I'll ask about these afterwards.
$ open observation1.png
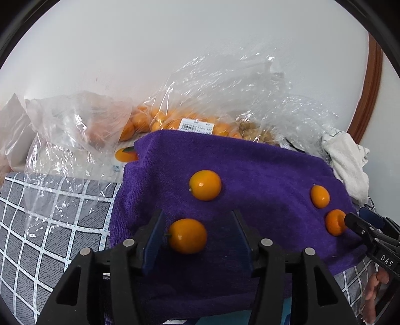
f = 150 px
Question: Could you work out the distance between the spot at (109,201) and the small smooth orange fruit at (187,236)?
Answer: 9.8 centimetres.

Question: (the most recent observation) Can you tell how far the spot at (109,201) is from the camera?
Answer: 14.7 centimetres.

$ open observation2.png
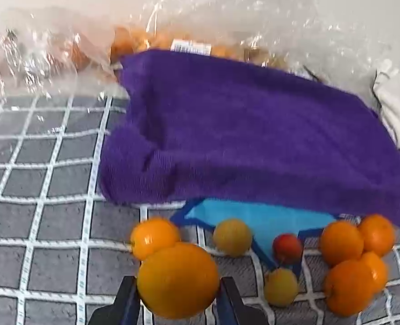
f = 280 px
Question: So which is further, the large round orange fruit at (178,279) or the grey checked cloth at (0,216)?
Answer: The grey checked cloth.

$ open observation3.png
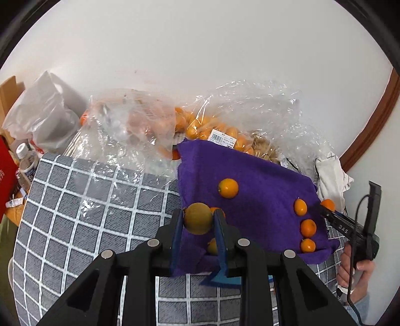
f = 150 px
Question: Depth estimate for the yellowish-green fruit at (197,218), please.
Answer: 11.2 centimetres.

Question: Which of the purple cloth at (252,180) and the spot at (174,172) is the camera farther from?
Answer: The purple cloth at (252,180).

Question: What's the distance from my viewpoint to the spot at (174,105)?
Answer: 34.7 centimetres.

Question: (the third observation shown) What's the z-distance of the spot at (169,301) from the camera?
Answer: 14.0 centimetres.

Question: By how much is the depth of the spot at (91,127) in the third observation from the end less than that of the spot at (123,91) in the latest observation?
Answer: 6.0 centimetres.

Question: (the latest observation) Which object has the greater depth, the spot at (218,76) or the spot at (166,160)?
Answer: The spot at (218,76).

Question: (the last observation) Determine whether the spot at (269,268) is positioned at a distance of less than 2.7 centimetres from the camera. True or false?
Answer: False.

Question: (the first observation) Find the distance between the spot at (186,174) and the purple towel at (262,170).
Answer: 12.4 centimetres.

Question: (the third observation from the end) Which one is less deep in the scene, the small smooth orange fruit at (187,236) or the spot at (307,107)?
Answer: The small smooth orange fruit at (187,236).

